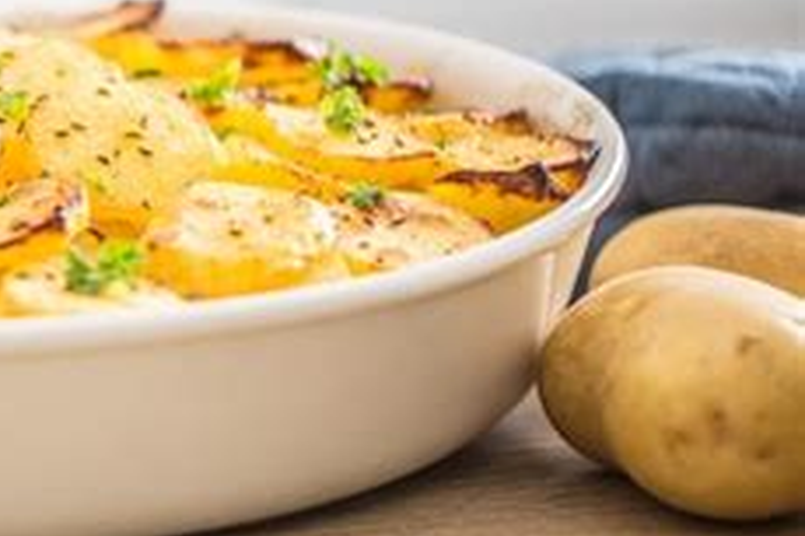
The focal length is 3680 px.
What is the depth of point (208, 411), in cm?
87.1
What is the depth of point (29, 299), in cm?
86.9
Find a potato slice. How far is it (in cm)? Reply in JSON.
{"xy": [106, 131], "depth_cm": 95.7}
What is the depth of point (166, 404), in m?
0.864
